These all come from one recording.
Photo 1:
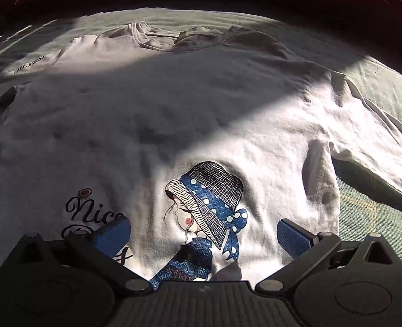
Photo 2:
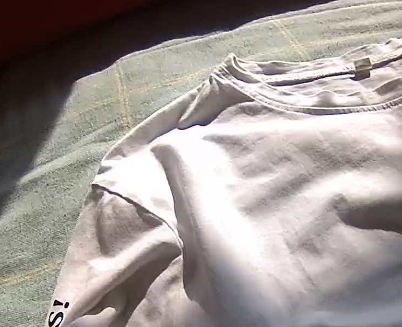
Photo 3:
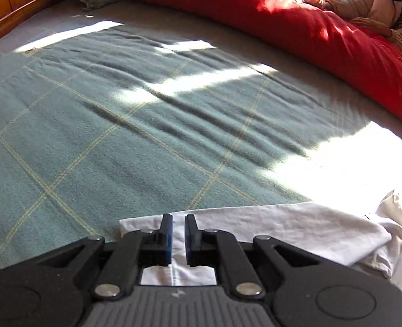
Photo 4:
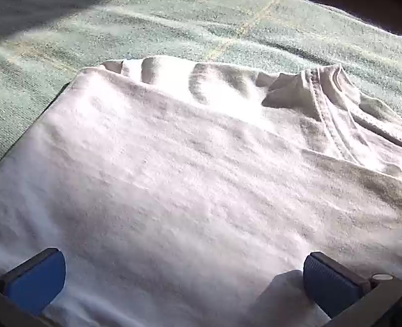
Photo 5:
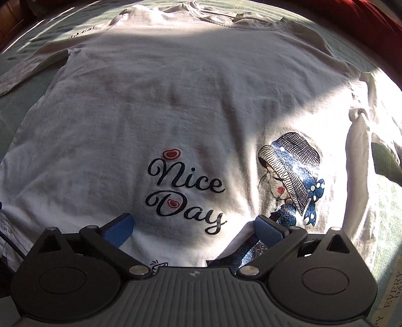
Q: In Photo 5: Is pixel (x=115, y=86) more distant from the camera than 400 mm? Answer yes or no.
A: No
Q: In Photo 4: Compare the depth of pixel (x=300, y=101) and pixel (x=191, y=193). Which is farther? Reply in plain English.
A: Pixel (x=300, y=101) is further.
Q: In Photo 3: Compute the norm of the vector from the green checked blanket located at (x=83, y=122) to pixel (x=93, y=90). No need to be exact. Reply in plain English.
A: Somewhere around 77 mm.
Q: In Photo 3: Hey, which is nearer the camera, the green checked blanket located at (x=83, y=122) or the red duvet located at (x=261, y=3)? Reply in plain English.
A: The nearer one is the green checked blanket.
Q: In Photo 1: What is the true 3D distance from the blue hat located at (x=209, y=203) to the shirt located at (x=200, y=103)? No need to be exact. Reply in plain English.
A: Approximately 111 mm.
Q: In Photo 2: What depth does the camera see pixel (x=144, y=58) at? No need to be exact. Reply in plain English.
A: Approximately 379 mm.
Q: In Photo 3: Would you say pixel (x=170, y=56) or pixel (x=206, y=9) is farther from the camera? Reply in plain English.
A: The more distant is pixel (x=206, y=9).
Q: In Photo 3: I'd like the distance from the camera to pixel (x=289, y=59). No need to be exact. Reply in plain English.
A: That's 509 mm.
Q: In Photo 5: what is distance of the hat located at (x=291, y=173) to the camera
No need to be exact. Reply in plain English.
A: It's 142 mm away.
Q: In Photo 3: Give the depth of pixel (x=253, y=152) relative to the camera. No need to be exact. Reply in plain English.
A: 331 mm, roughly.
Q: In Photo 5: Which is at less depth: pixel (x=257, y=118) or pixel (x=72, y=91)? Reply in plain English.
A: pixel (x=257, y=118)
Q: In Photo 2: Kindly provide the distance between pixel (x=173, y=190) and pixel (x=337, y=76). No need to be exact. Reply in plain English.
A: Somewhere around 158 mm.
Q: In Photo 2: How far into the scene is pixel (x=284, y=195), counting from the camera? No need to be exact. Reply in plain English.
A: 246 mm or so.
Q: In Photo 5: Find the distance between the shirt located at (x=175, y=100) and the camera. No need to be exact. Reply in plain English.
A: Somewhere near 168 mm.
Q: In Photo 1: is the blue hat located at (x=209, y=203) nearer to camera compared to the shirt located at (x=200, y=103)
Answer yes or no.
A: Yes
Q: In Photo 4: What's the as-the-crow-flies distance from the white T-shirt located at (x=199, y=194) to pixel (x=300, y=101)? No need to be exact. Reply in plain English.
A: roughly 92 mm
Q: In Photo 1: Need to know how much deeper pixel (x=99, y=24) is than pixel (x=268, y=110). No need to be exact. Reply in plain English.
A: Roughly 176 mm.
